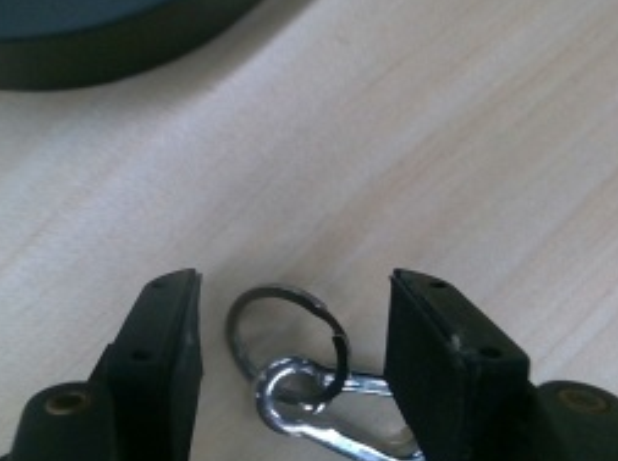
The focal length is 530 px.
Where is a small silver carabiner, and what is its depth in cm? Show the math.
Position in the image: (289, 406)
Opposite edges: (272, 428), (349, 368)
Apparent span = sqrt((349 - 272)^2 + (428 - 368)^2) = 98 px
Physical span ≈ 2.3 cm
Distance = focal length * physical span / apparent span = 530 * 2.3 / 98 = 12.4 cm
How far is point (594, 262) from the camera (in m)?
0.135
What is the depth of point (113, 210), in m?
0.123
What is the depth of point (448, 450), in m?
0.078
